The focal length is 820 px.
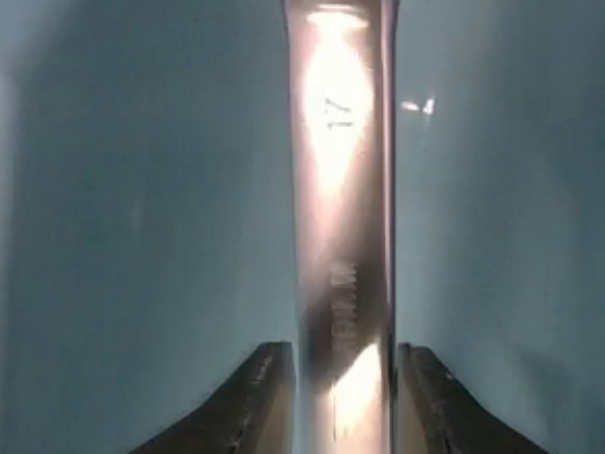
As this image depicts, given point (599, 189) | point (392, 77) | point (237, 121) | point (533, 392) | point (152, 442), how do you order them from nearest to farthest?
point (152, 442) → point (392, 77) → point (599, 189) → point (533, 392) → point (237, 121)

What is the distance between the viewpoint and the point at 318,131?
135mm

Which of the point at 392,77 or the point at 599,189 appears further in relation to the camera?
the point at 599,189

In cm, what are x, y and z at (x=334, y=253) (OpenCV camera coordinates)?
(0.6, 0.5, 13.9)

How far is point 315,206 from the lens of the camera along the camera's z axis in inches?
5.42

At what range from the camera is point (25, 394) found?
15.8cm

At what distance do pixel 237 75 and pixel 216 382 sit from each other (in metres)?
0.075

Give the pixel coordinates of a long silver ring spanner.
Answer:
(344, 168)

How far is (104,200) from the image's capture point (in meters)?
0.173

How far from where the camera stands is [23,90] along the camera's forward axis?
14.8 cm

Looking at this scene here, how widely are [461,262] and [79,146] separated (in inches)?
3.53

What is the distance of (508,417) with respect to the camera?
0.181 m

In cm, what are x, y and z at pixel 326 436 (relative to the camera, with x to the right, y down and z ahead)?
(0.4, 3.7, 14.4)

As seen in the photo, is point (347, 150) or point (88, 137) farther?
point (88, 137)

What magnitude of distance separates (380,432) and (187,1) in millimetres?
104

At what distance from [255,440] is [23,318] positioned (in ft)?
0.234

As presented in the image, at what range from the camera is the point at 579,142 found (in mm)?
171

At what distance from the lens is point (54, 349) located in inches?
6.46
